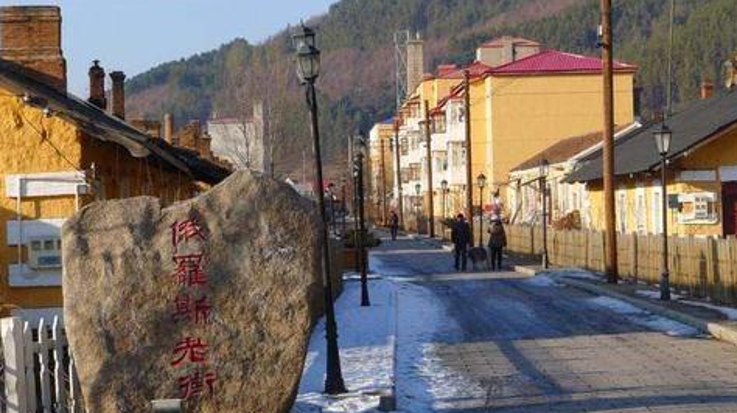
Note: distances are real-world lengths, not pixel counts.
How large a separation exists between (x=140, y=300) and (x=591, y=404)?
493 centimetres

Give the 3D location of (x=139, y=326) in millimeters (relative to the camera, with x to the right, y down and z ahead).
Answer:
(-2116, 1112, 12277)

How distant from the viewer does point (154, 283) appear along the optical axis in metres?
12.4

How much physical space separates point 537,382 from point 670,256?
15644 mm

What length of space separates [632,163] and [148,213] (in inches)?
1217

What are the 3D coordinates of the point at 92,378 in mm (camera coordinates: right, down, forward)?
(-2521, 1570, 12147)

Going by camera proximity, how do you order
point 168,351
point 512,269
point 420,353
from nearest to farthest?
point 168,351, point 420,353, point 512,269

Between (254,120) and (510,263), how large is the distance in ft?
38.9

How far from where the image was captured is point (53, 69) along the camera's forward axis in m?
23.8

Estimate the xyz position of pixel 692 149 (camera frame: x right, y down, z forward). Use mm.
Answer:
(8805, -1542, 36353)

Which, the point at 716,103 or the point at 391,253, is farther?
the point at 391,253

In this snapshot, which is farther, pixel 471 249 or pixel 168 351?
pixel 471 249

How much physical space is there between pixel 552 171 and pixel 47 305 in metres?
46.8

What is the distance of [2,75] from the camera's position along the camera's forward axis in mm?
17394

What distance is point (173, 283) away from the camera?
40.6 feet

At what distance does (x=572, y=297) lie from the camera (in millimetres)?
30047

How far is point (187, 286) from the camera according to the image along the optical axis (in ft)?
40.6

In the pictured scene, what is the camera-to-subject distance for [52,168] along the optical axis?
17.9 meters

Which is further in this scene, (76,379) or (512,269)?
(512,269)

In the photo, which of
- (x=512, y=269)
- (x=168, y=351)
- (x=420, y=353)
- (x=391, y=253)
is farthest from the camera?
(x=391, y=253)

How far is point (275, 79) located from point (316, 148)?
49961 millimetres

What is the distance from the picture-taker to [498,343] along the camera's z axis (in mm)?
20772

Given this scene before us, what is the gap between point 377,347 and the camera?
1951 centimetres
